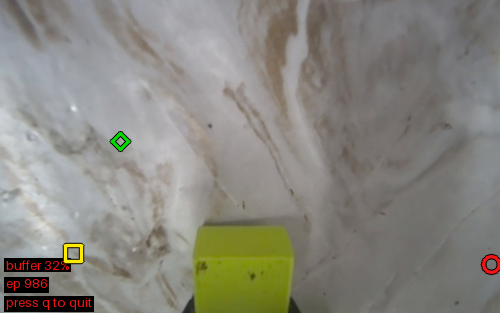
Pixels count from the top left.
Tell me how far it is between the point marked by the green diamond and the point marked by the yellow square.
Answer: around 4 cm
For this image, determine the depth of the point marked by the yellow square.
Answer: around 7 cm
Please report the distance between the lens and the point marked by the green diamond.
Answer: around 7 cm
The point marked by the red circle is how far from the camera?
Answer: around 13 cm
